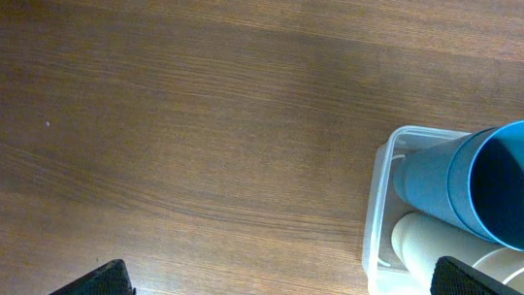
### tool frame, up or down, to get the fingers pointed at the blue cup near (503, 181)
down

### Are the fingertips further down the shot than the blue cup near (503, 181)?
yes

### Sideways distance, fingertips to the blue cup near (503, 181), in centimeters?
20.4 cm to the right

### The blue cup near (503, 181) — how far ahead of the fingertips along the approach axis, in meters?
about 0.184 m

